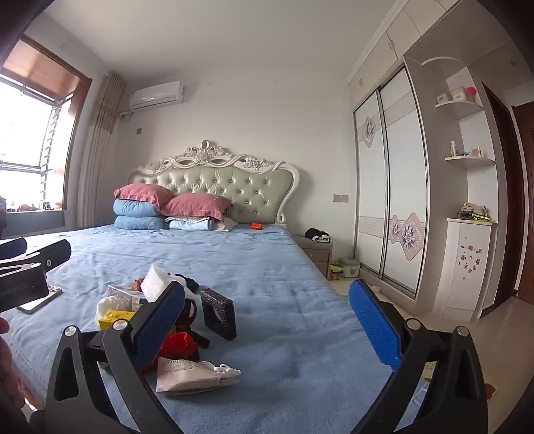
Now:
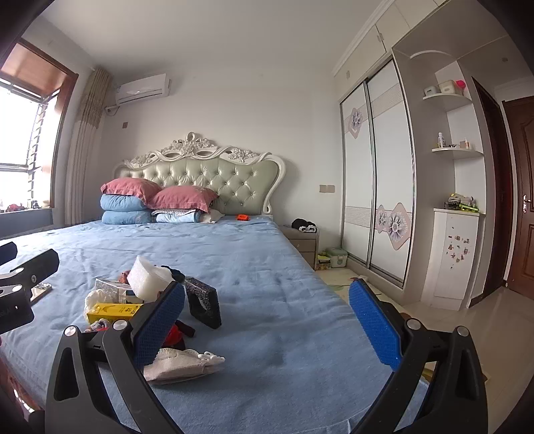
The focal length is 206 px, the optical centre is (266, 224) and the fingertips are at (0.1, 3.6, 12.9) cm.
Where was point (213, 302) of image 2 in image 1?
[229, 314]
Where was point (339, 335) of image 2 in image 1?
[356, 347]
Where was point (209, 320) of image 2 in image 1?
[224, 332]
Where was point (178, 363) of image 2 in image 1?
[193, 375]
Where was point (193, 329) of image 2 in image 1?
[208, 340]
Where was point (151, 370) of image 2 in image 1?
[165, 381]
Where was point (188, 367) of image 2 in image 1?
[204, 380]
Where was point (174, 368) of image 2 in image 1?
[189, 380]
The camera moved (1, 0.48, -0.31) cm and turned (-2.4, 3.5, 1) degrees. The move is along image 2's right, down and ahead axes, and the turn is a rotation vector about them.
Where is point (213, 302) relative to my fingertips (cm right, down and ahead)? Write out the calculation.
In image 1: (229, 314)
Lens distortion: small
Without the rotation = (229, 314) rotated by (2.4, -3.5, -1) degrees = (218, 306)
Shift in x = 218 − 213 = 5 px, too small to triangulate
Estimated depth ≈ 27.2 cm
Right of the camera ≈ -7.5 cm
Down from the camera ≈ 11.2 cm
From the fingertips = (right, down, depth) − fingertips = (-7.5, 11.2, 27.2) − (0.1, 3.6, 12.9) = (-7.6, 7.6, 14.3) cm
Would the fingertips close on that exact spot? no
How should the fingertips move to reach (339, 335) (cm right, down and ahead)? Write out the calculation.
In image 1: (356, 347)
Lens distortion: too large to triangulate
Estimated depth ≈ 26.5 cm
Right of the camera ≈ 11.2 cm
Down from the camera ≈ 16.8 cm
From the fingertips = (right, down, depth) − fingertips = (11.2, 16.8, 26.5) − (0.1, 3.6, 12.9) = (11.1, 13.2, 13.6) cm
Would the fingertips close on that exact spot? no
